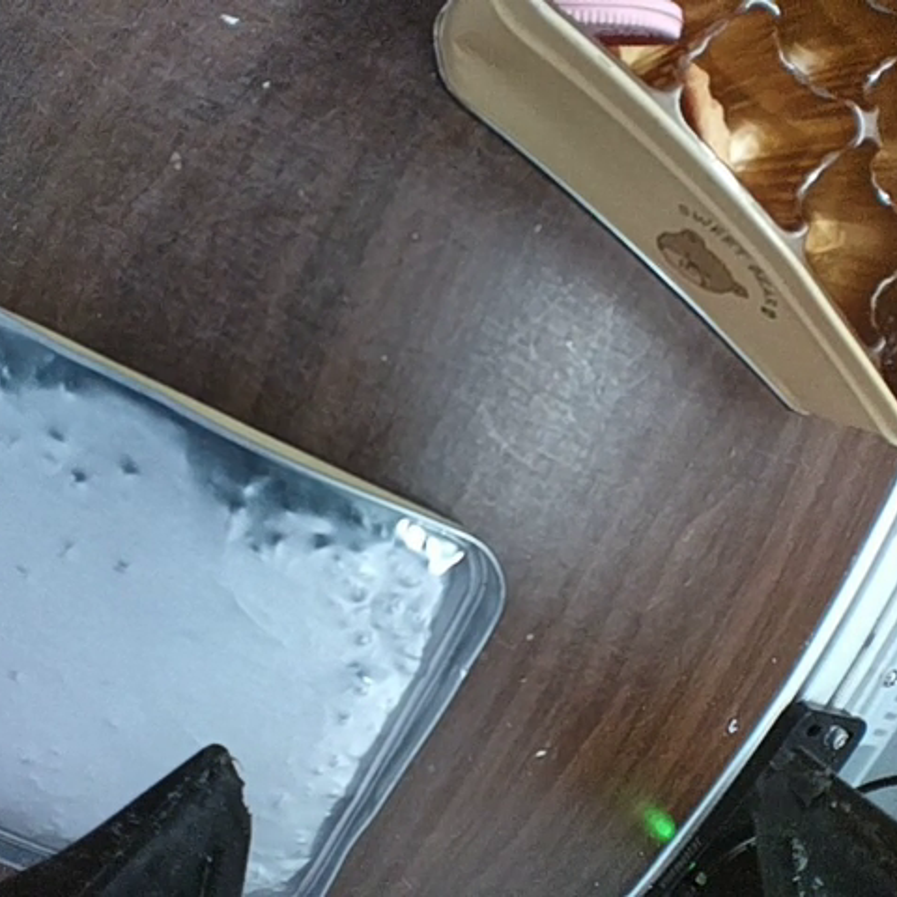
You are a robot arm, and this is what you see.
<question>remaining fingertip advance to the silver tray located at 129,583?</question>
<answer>5.8 centimeters in the pointing direction.</answer>
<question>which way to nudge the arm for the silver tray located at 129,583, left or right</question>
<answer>The answer is left.</answer>
